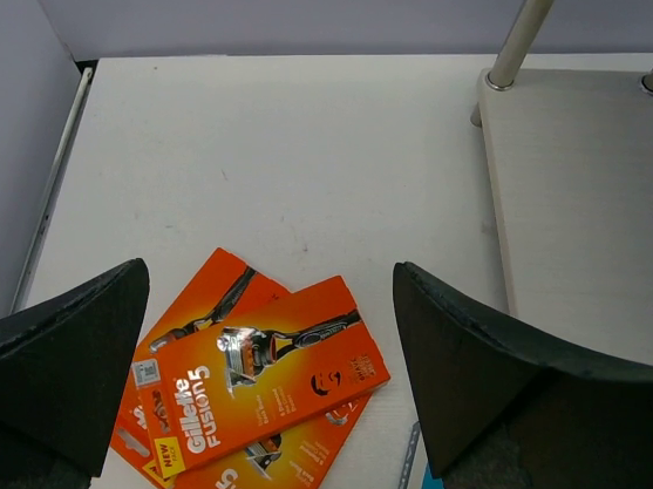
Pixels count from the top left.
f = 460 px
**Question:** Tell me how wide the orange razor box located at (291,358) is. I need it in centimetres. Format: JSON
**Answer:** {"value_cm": 9.9}

